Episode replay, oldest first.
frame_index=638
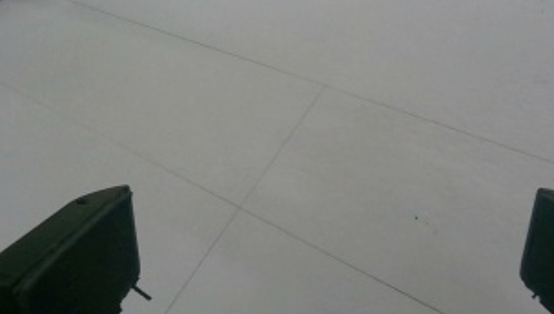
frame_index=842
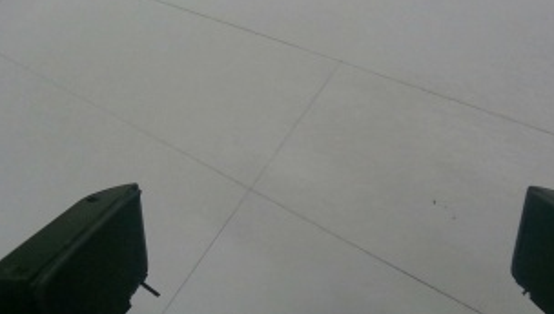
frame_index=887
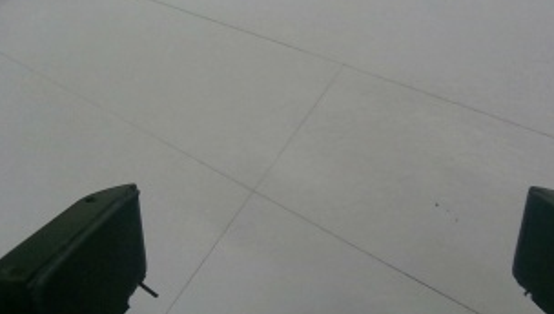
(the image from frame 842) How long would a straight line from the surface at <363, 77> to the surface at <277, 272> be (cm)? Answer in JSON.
{"estimate_cm": 11.7}
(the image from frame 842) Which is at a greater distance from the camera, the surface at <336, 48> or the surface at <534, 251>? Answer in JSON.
{"estimate": "surface at <336, 48>"}
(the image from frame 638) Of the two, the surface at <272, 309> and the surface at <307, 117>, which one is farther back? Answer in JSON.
{"estimate": "surface at <307, 117>"}
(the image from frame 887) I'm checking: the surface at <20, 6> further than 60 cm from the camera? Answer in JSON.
{"estimate": false}
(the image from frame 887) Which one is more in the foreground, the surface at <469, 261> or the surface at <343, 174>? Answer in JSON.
{"estimate": "surface at <469, 261>"}
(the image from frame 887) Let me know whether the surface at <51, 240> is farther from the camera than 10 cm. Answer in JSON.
{"estimate": false}
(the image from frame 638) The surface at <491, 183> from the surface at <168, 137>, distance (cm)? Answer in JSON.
{"estimate_cm": 18.2}
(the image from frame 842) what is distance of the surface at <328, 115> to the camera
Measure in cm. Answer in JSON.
{"estimate_cm": 21.6}
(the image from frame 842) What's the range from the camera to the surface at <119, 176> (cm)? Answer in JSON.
{"estimate_cm": 22.8}
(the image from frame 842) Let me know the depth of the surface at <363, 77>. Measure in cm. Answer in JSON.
{"estimate_cm": 22.3}
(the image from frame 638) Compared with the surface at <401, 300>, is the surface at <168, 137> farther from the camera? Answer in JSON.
{"estimate": true}
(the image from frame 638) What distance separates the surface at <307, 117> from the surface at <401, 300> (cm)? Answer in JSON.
{"estimate_cm": 11.4}
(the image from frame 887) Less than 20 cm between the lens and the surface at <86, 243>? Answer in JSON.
{"estimate": true}
